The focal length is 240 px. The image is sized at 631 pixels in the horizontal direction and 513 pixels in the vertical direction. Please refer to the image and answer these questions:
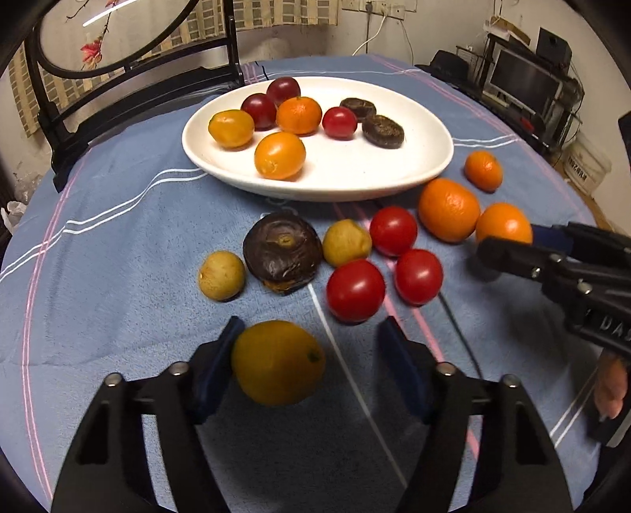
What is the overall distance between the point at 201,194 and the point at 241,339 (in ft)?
0.432

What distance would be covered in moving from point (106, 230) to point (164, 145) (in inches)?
5.40

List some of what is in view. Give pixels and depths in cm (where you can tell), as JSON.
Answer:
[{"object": "water chestnut", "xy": [282, 252]}, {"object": "kumquat", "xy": [278, 362], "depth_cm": 8.0}]

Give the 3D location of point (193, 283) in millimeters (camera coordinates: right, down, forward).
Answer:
(-71, 14, 133)

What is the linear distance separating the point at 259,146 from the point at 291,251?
0.268ft

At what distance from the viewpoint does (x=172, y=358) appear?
108mm

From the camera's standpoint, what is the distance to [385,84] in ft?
1.155

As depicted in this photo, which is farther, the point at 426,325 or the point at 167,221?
the point at 167,221

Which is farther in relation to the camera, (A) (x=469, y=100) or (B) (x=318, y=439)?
(A) (x=469, y=100)

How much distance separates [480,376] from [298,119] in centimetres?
24.0

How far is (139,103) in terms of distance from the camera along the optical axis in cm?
25.3

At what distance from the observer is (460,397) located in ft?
0.184

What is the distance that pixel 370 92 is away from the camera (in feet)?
0.838

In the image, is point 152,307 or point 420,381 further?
point 152,307

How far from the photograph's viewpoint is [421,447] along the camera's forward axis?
8.4cm

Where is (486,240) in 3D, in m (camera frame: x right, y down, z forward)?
(0.095, -0.010, 0.107)

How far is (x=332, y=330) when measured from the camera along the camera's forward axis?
12.1 centimetres

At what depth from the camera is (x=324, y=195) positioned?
136 mm
